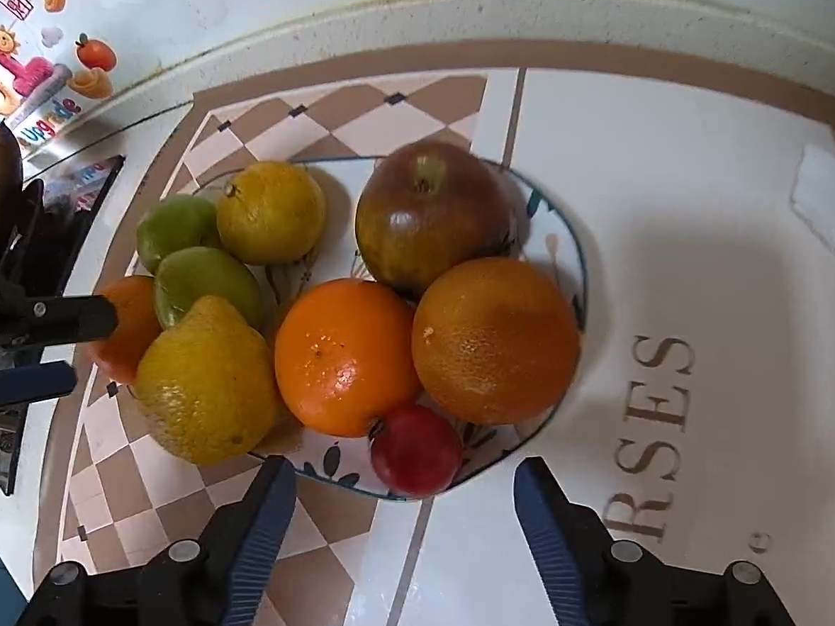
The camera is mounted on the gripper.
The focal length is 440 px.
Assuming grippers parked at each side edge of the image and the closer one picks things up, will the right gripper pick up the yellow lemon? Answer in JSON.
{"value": "no"}

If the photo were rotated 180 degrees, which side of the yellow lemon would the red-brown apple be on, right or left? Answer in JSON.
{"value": "left"}

